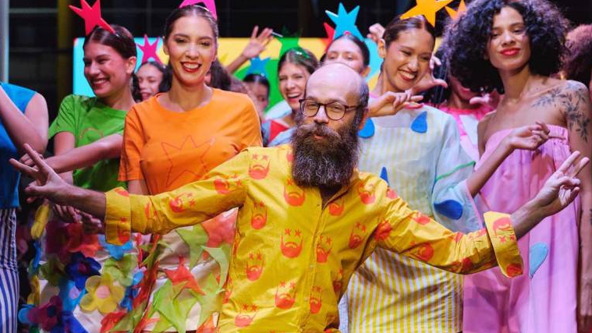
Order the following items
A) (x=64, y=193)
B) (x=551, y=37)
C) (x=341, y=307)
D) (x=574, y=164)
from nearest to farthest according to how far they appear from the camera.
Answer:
(x=64, y=193), (x=574, y=164), (x=551, y=37), (x=341, y=307)

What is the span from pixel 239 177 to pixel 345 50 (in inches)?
127

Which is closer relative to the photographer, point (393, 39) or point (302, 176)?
point (302, 176)

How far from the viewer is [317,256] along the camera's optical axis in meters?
6.21

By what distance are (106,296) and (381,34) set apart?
206cm

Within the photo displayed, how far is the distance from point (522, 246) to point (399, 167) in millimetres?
613

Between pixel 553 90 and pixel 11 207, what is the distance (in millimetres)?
2350

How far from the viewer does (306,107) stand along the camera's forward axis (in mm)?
6481

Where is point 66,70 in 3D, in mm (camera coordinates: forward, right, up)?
(16902, -2123, 888)

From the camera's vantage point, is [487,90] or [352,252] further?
[487,90]

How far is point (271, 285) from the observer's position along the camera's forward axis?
6129 mm

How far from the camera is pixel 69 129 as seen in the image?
8613mm

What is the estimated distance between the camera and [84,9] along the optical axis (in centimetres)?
895

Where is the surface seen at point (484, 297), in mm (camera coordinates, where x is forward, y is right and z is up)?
(7604, 786, -546)

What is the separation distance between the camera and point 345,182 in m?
6.42

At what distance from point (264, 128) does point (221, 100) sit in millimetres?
2912

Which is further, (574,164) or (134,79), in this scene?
(134,79)

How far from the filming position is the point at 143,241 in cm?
794

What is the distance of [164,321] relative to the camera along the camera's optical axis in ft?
22.8

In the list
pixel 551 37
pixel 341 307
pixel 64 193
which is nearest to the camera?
pixel 64 193

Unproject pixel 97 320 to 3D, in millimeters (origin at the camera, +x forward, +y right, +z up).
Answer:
(8736, -948, -735)

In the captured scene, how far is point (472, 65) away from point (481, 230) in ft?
8.76

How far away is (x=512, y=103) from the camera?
8056 mm
